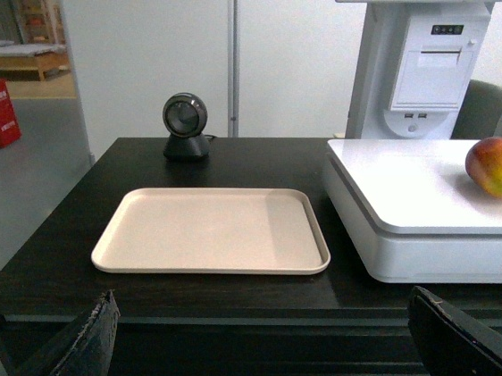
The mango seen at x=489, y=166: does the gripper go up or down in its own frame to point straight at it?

down

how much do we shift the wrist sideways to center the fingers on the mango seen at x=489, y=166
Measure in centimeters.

right: 29.0 cm

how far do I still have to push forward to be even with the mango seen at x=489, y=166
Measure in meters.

approximately 0.307 m

